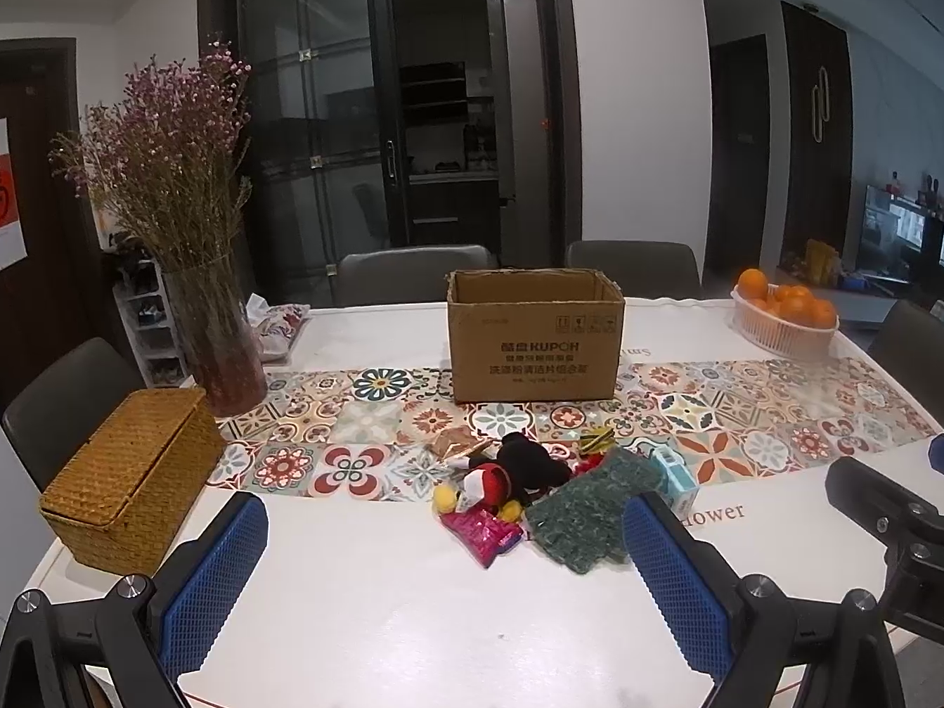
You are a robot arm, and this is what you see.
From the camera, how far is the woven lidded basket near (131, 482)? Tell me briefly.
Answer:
The woven lidded basket near (131, 482) lies at roughly 0.369m from the camera.
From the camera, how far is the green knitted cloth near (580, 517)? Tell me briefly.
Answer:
The green knitted cloth near (580, 517) lies at roughly 0.376m from the camera.
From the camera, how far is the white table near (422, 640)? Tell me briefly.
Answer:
The white table near (422, 640) lies at roughly 0.321m from the camera.
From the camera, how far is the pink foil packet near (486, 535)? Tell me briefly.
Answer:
The pink foil packet near (486, 535) lies at roughly 0.395m from the camera.
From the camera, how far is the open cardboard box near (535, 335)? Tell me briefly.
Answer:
The open cardboard box near (535, 335) lies at roughly 0.556m from the camera.
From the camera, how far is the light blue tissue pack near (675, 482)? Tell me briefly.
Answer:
The light blue tissue pack near (675, 482) lies at roughly 0.383m from the camera.
